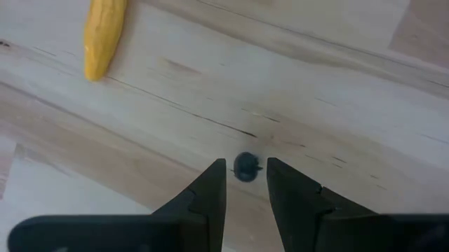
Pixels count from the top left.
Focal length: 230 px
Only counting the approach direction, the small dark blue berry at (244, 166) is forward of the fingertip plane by 1.0 centimetres.
